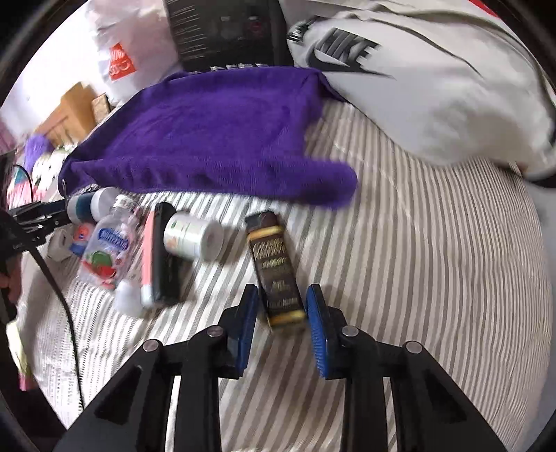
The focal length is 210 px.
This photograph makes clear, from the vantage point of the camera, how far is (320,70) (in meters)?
0.209

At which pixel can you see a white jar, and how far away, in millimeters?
(193, 236), 121 millimeters

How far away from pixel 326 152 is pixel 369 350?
0.170m

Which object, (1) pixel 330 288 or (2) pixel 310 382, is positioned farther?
(1) pixel 330 288

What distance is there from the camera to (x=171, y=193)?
0.175m

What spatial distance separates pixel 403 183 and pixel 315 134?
0.099 meters

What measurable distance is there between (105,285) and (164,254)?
0.194 ft

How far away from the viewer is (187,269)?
0.139 metres

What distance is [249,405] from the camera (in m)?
0.095

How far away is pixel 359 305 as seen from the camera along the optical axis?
0.395ft

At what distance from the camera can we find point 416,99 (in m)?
0.131

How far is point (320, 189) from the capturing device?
0.431ft

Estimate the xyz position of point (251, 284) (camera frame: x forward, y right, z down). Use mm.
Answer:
(113, -17, 26)

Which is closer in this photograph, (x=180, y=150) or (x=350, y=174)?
(x=350, y=174)

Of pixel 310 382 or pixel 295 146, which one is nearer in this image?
pixel 310 382

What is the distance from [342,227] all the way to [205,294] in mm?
104

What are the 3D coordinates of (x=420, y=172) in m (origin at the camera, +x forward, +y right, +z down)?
(0.170, 0.133, -0.062)

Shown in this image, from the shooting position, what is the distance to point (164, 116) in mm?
248
